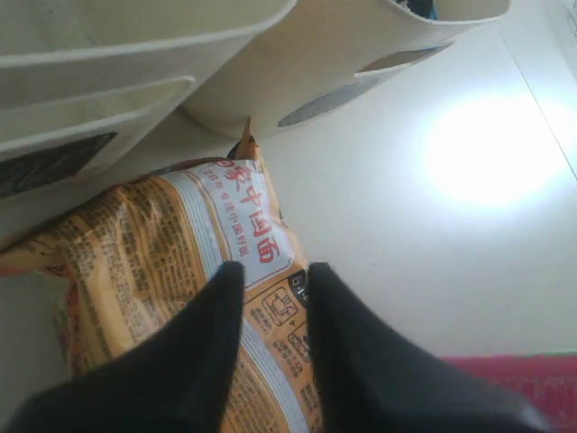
In this image, the depth of the point at x=349, y=339 is roughly 8.7 cm.
The range from the camera to the point at x=176, y=150 is 26.9 cm.
The camera sees the point at x=15, y=257 at a depth of 16.6 cm.
The camera's distance to the point at x=133, y=162 comes out to 25.0 cm.
The photo places the point at x=174, y=176 at a depth of 21.5 cm.
Judging by eye, the point at x=495, y=133 is 53.3 cm from the camera.
